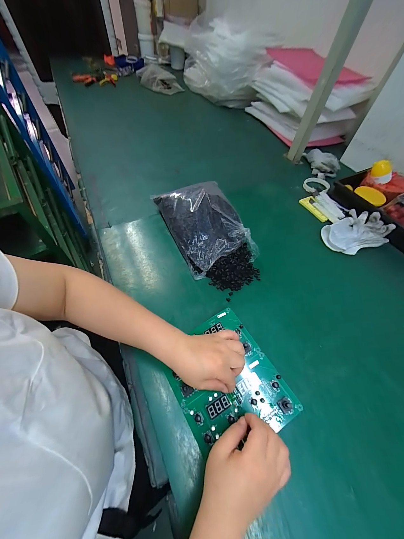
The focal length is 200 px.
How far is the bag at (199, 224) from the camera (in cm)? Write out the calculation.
Edges: (161, 194), (205, 277)
Real size ≈ 25.0 cm
Size in pixels = sqrt((205 - 161)^2 + (277 - 194)^2) = 94 px
Depth = focal length * real size / size in pixels = 200 * 25.0 / 94 = 53.2 cm
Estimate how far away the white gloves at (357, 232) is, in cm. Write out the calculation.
Edges: (326, 246), (394, 223)
Real size ≈ 20.2 cm
Size in pixels = sqrt((394 - 326)^2 + (246 - 223)^2) = 72 px
Depth = focal length * real size / size in pixels = 200 * 20.2 / 72 = 56.1 cm
